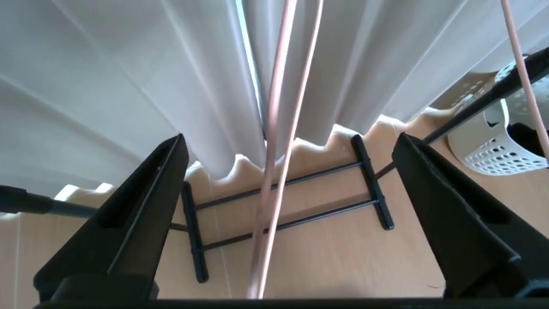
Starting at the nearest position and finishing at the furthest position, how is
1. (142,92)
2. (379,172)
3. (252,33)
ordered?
(252,33)
(142,92)
(379,172)

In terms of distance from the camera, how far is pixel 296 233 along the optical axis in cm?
111.9

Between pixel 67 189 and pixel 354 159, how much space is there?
1.191 meters

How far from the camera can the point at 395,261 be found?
1.070m

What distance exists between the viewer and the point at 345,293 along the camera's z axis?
1.043 m

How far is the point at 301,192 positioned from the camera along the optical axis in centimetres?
116.8

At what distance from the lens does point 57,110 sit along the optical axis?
56.3 cm

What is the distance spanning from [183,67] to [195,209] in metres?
0.725

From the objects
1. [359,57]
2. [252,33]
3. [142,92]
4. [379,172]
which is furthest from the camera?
[379,172]

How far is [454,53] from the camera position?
79.0cm

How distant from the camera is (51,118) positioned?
2.062 feet

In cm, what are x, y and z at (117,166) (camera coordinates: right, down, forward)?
(-54.7, 4.4, 98.6)

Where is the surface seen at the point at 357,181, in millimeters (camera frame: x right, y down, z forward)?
(354, 116, 1173)

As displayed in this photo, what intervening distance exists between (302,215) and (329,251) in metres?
0.175

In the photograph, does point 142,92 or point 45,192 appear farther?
point 45,192

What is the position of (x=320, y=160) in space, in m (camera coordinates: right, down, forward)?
(0.206, 0.031, 1.208)

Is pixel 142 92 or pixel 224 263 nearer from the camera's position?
pixel 142 92

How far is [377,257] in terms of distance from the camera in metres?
1.077

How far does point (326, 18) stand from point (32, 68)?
1.683 feet

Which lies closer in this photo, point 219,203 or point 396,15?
point 396,15

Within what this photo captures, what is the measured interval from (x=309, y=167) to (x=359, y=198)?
0.242 metres

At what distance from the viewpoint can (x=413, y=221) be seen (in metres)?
1.111

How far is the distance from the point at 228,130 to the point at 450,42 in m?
0.688
